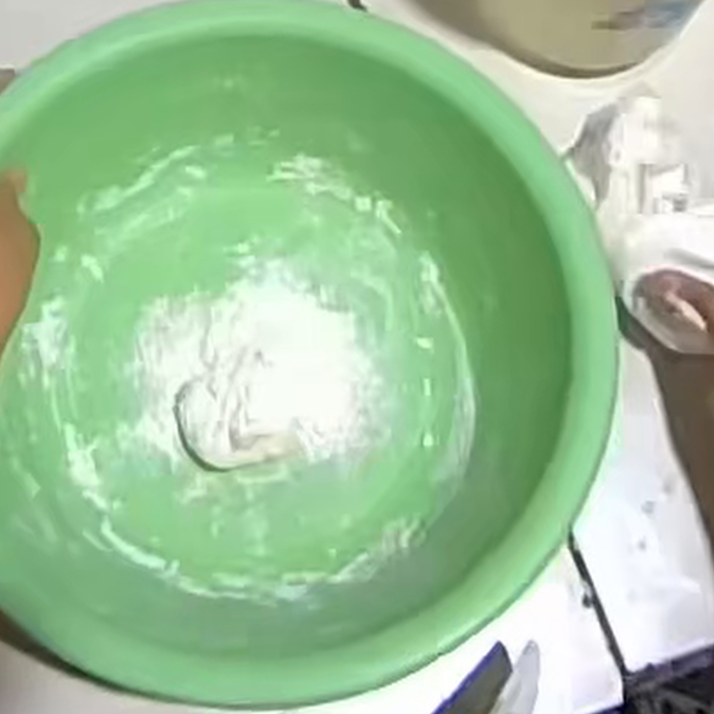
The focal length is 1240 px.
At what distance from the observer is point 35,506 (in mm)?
545

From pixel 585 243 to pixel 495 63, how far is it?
0.17 meters

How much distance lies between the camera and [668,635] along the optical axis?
0.60 meters

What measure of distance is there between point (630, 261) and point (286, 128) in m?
0.18

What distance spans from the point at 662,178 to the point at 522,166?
0.10 m

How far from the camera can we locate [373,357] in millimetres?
617

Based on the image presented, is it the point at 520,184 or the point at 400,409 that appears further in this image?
the point at 400,409

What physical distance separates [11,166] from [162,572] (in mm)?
199

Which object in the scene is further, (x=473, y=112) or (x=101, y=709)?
(x=101, y=709)

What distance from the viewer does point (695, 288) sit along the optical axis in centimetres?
56.5

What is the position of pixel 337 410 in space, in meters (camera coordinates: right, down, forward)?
(-0.010, 0.026, 0.607)

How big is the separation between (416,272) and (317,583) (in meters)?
0.16

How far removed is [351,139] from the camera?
0.60 metres

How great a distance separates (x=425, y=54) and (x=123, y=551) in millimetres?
270

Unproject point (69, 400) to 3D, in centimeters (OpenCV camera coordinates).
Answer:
(-14.1, 2.1, 59.8)

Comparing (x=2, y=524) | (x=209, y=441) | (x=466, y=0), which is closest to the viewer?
(x=2, y=524)

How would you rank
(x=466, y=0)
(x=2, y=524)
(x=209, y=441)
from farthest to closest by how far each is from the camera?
(x=466, y=0)
(x=209, y=441)
(x=2, y=524)

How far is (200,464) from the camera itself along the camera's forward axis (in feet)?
1.95

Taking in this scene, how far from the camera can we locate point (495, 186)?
0.56m

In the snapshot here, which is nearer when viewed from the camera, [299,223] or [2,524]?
[2,524]

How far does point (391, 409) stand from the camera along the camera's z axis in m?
0.61

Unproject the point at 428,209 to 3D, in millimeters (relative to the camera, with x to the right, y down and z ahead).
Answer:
(35, -72, 605)

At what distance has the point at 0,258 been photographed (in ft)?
1.55
